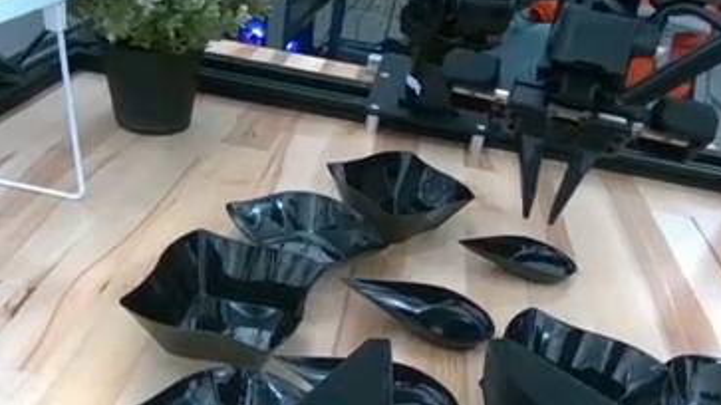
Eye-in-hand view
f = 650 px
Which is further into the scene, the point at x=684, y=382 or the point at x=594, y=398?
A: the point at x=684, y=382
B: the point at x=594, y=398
A
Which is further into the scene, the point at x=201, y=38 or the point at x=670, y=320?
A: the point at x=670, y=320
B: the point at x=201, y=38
B
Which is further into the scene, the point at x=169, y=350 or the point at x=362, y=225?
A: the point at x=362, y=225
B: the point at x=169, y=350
A
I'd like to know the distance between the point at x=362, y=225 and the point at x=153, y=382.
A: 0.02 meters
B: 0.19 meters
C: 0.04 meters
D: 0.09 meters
B
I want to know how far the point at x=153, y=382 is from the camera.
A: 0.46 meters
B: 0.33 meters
B
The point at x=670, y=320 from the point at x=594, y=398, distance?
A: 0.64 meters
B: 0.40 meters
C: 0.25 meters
B
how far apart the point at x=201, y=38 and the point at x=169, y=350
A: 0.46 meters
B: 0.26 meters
B
